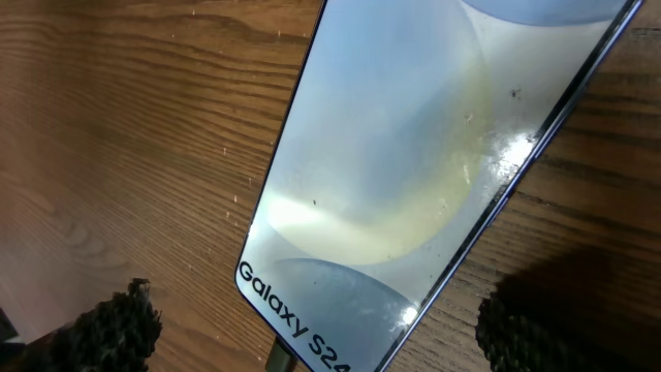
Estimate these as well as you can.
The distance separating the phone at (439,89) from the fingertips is 3 inches.
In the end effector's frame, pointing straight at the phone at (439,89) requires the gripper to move up.
